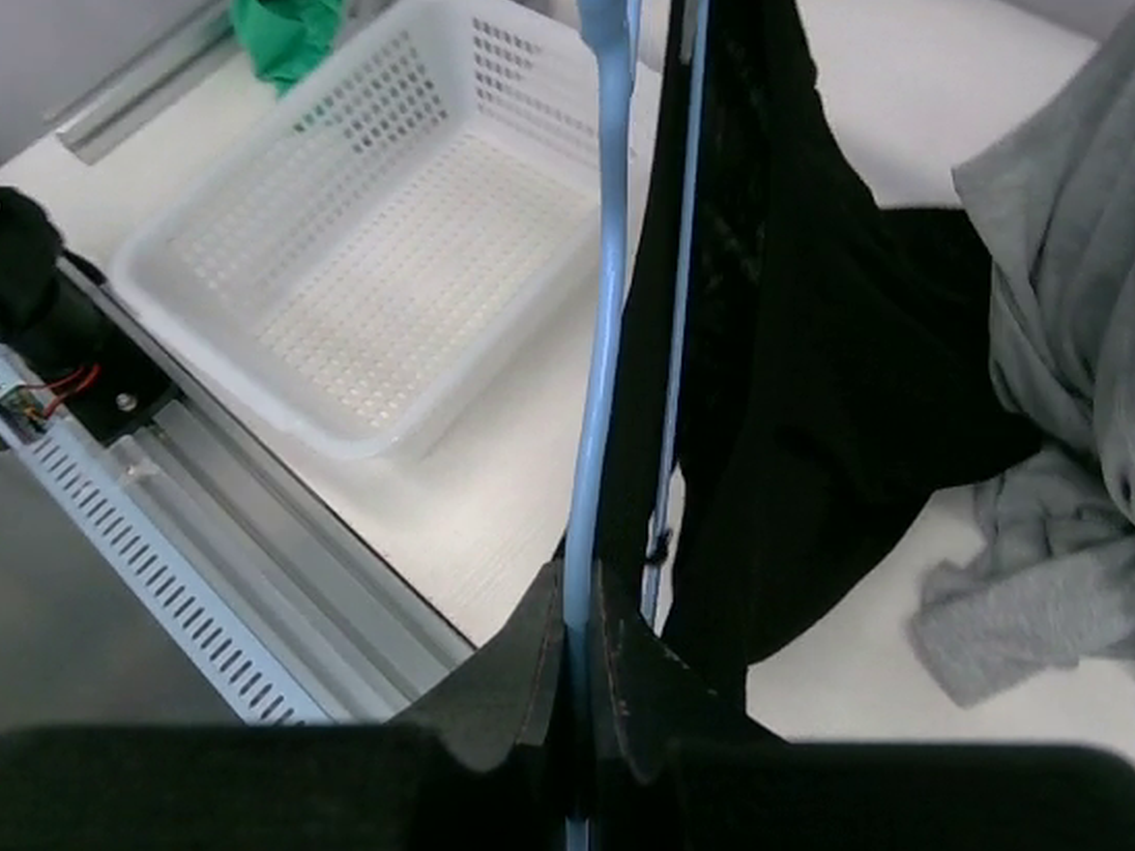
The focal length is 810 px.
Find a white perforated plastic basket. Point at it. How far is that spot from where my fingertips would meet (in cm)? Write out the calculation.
Where the fingertips would meet: pixel (576, 576), depth ≈ 14.9 cm
White perforated plastic basket: pixel (359, 268), depth ≈ 64.0 cm
Ahead = object depth − fingertip depth = 64.0 − 14.9 = 49.1 cm
Right of the fingertips ≈ -17.7 cm
Down from the fingertips ≈ -18.6 cm
Total distance = √(ahead² + right² + down²) = √(49.1² + (-17.7)² + (-18.6)²) = 55.4 cm
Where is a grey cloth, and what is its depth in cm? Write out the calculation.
Pixel: (1100, 206)
Opposite edges: (1054, 663), (1113, 36)
Apparent size = √((1113 − 1054)² + (663 − 36)²) = 630 px
True size ≈ 34.5 cm
Distance from the camera = focal length × true size / apparent size = 810 × 34.5 / 630 = 44.4 cm
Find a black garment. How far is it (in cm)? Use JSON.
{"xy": [837, 402], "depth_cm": 51.0}
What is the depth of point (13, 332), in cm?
54.8
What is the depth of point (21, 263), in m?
0.522
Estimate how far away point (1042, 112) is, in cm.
46.8
